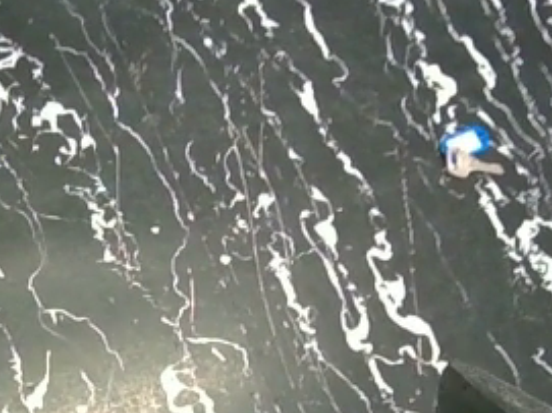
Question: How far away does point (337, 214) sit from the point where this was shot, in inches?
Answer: 22 inches

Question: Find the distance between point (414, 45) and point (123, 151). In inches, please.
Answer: 11 inches

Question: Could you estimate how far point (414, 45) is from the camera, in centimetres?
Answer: 68 centimetres

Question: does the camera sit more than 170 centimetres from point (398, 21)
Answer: nope

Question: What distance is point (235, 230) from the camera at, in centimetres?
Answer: 53 centimetres

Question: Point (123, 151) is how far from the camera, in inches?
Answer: 21 inches

